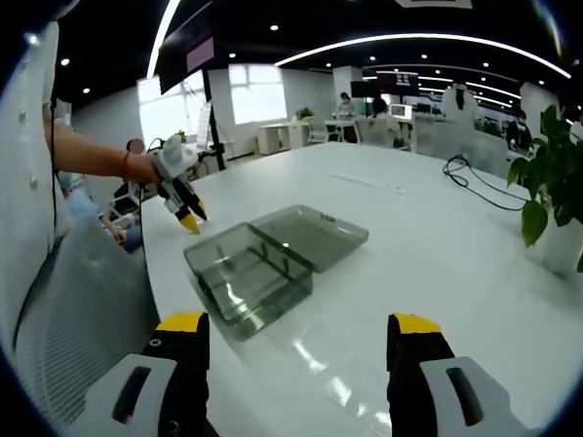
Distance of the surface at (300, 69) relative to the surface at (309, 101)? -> 1.11 metres
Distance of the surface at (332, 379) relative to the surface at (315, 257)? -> 0.16 metres
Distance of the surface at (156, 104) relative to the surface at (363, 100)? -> 4.45 metres
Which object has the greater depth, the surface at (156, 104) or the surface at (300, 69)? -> The surface at (300, 69)
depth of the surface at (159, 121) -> 3.63 metres
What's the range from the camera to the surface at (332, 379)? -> 0.14 metres
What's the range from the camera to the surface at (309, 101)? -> 5.64 metres
